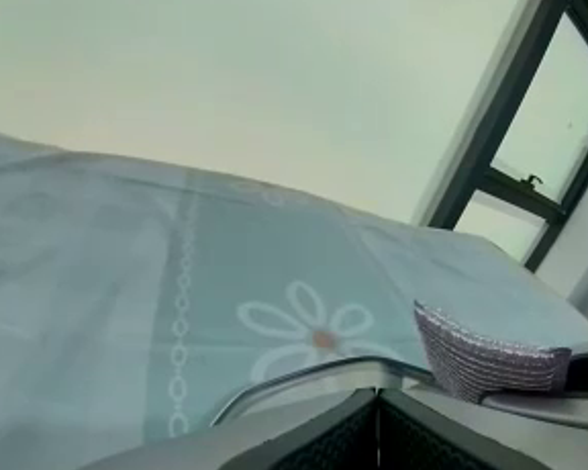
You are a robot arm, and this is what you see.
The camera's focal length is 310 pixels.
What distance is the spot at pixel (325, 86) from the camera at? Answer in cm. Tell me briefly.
Maybe 84.2 centimeters.

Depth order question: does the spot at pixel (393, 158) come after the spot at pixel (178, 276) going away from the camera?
Yes.

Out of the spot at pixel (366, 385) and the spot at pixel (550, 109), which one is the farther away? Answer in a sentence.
The spot at pixel (550, 109) is farther.

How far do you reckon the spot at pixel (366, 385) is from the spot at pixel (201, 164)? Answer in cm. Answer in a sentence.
The distance is about 79.6 centimeters.

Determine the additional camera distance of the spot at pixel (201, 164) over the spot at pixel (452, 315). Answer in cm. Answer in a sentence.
The spot at pixel (201, 164) sits 51.6 centimeters further back.

